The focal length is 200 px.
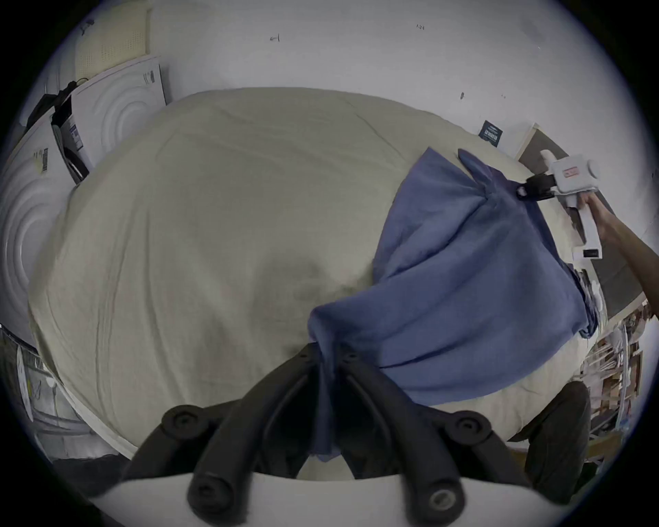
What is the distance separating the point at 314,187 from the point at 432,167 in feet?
0.669

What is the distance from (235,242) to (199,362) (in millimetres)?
100

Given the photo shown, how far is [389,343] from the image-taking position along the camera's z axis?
0.134m

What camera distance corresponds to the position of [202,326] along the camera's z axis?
4.59 inches

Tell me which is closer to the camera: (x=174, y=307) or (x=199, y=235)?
(x=174, y=307)

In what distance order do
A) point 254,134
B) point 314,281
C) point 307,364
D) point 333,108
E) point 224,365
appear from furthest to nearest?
1. point 333,108
2. point 254,134
3. point 314,281
4. point 224,365
5. point 307,364

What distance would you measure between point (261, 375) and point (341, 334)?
0.061 meters

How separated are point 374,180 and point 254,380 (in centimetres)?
23.7

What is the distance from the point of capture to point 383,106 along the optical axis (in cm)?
52.3

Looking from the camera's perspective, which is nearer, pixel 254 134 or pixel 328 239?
pixel 328 239

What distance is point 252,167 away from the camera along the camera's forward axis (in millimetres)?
209

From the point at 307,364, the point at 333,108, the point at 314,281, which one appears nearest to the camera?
the point at 307,364

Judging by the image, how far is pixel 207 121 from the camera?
302 millimetres

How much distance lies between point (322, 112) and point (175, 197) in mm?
368

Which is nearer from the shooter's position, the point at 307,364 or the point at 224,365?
the point at 307,364

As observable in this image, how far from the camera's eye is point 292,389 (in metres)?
0.067

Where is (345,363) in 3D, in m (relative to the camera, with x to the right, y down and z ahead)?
(0.007, 0.048, 0.085)

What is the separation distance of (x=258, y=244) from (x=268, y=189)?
0.233ft

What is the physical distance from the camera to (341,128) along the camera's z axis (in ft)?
1.005

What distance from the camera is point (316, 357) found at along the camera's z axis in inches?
3.66

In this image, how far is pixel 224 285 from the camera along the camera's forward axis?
134mm

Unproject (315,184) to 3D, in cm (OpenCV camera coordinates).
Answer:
(-1.5, -8.8, 20.3)

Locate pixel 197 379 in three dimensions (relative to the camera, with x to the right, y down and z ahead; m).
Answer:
(-0.091, 0.079, 0.098)
